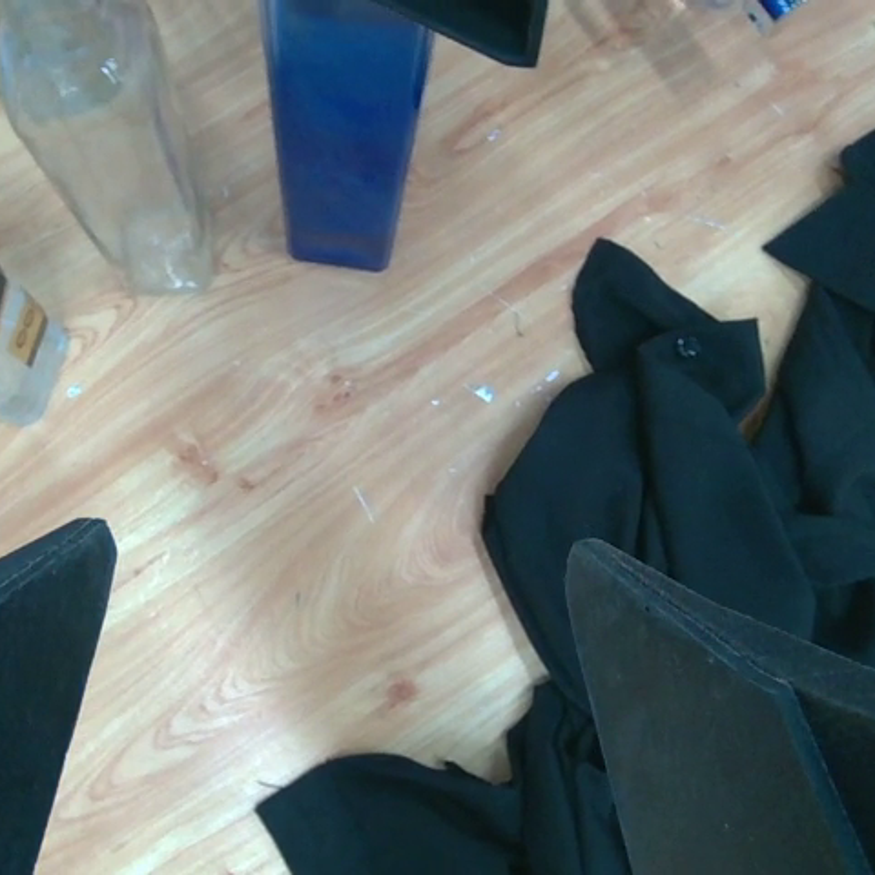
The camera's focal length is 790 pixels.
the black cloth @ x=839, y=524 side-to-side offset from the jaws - 24.6 cm right
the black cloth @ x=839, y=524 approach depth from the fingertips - 14.2 cm
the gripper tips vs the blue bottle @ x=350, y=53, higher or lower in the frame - lower
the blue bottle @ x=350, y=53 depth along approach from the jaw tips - 19.3 cm
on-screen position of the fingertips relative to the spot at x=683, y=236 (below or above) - below
